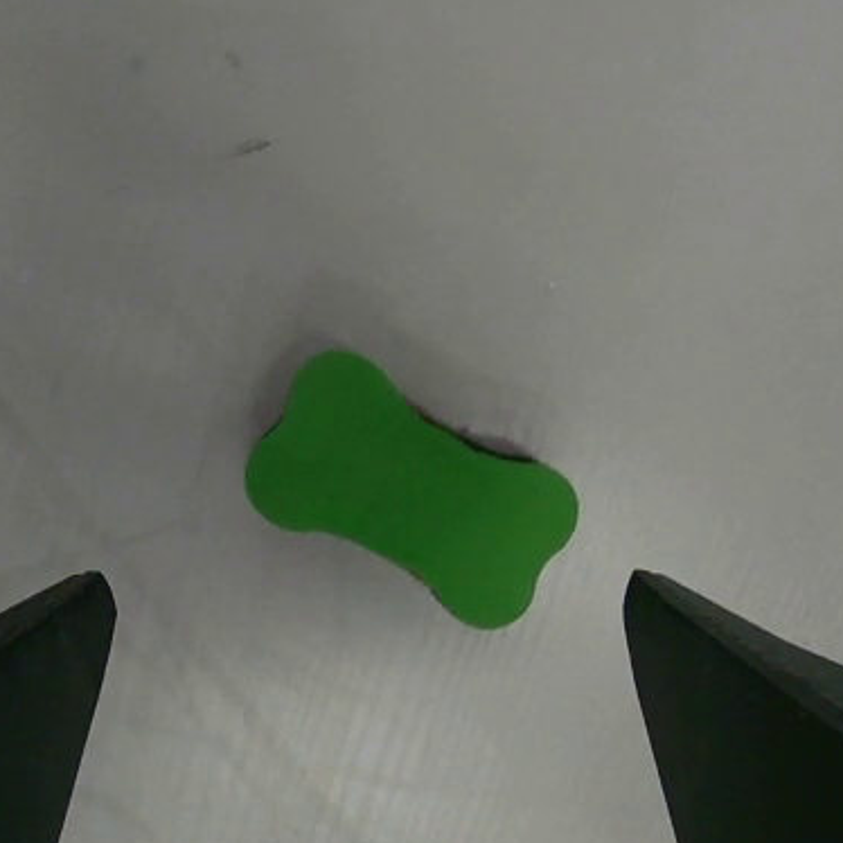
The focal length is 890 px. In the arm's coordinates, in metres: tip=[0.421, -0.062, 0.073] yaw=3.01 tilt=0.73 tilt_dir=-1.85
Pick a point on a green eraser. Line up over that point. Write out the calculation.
Green eraser: pixel (352, 465)
Spot straight below the gripper: (340, 539)
Gap right in the image ≈ 0.003 m
Gap up in the image ≈ 0.017 m
Image right, in the arm's axes = (cos(yaw), sin(yaw)) = (cos(3.01), sin(3.01)) = (-0.991, 0.131)
Image up, in the arm's axes = (-sin(yaw), cos(yaw)) = (-0.131, -0.991)
Move = gap right × image right + gap up × image up = 0.003 × (-0.991, 0.131) + 0.017 × (-0.131, -0.991) = (-0.005, -0.016) m
Target = tip + move = (0.421, -0.062) + (-0.005, -0.016) = (0.416, -0.078) m
Length of the move = √((-0.005)² + (-0.016)²) = 0.017 m
Already lined up (within 0.02 m)? 0.017 < 0.02, so yes
